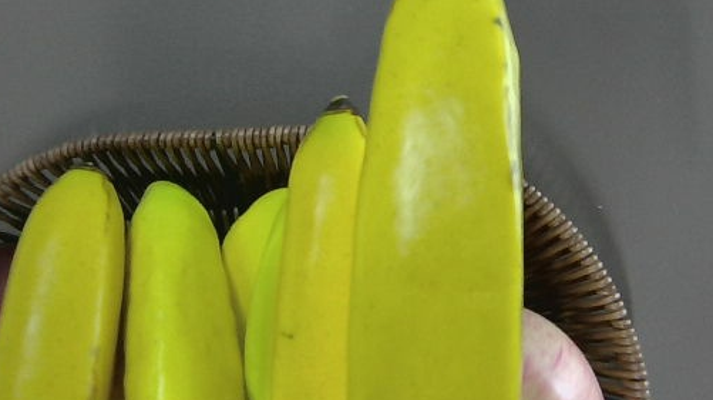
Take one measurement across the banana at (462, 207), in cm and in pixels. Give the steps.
Real size ≈ 3.0 cm
Endpoints: (357, 204), (521, 209)
Size in the image = sqrt((521 - 357)^2 + (209 - 204)^2) = 164 px
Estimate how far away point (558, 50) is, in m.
0.297
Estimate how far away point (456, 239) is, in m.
0.111
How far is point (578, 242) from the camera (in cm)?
24.9
